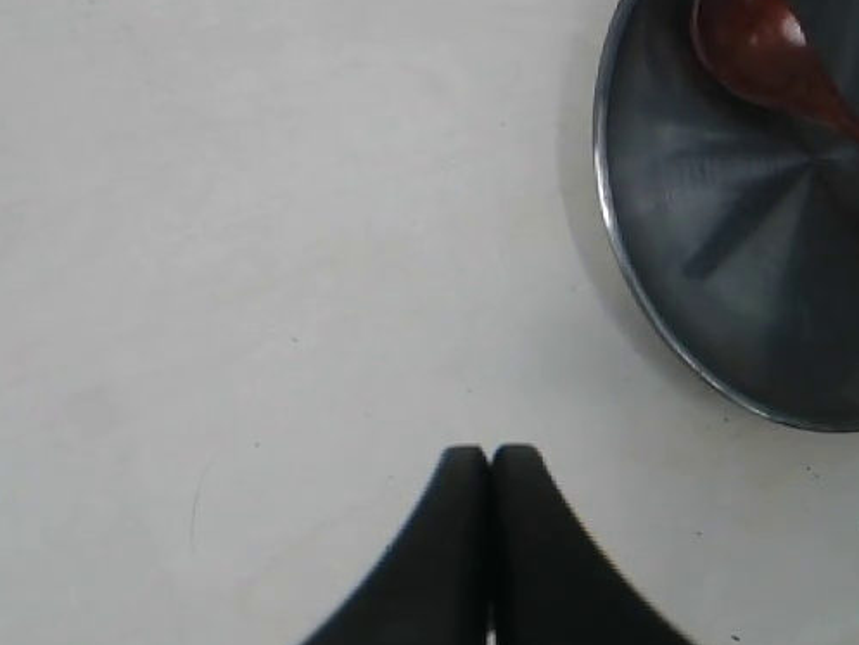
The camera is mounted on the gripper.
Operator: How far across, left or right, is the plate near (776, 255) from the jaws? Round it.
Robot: Right: 11 cm
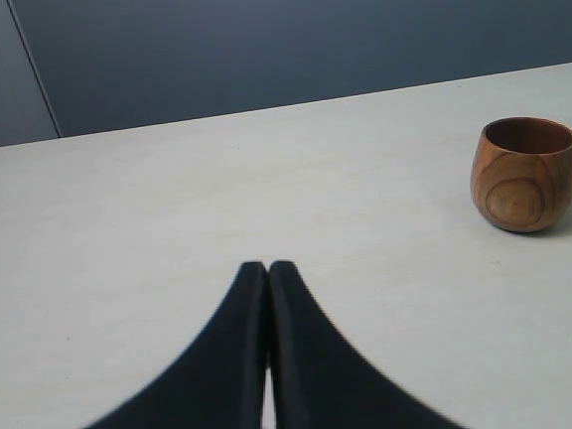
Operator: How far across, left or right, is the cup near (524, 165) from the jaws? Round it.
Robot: Right: 19 cm
